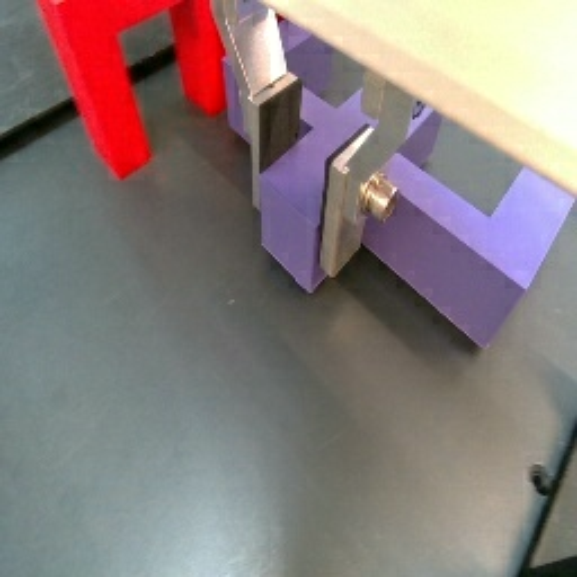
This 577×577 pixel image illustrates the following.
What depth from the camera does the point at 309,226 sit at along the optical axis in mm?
141

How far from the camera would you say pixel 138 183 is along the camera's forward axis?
190 millimetres

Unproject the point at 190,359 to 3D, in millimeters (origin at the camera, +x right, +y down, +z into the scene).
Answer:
(-37, 21, 141)

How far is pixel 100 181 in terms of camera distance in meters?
0.192

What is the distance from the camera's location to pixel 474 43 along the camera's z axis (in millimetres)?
61

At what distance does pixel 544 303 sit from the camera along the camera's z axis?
0.152 meters

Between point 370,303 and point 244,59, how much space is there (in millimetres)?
90

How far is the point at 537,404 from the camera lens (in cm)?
13.1

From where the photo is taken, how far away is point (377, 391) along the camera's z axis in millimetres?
135

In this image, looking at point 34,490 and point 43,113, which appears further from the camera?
point 43,113

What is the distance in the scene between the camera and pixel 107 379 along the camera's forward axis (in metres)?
0.138

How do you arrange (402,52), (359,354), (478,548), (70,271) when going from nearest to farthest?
(402,52) < (478,548) < (359,354) < (70,271)

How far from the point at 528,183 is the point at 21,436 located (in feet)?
0.715

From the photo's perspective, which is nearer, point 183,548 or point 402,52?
point 402,52

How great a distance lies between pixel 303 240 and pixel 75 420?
4.01 inches

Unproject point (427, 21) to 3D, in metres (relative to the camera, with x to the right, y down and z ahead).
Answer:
(0.027, -0.037, 0.064)

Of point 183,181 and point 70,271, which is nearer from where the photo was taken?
point 70,271

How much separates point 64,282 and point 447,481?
0.169 m

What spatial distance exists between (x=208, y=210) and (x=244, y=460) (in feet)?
0.319

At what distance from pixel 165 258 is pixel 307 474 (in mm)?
98

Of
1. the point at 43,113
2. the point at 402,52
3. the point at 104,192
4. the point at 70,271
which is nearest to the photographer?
the point at 402,52

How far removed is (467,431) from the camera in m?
0.127

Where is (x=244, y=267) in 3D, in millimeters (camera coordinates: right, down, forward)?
(-17, -8, 163)
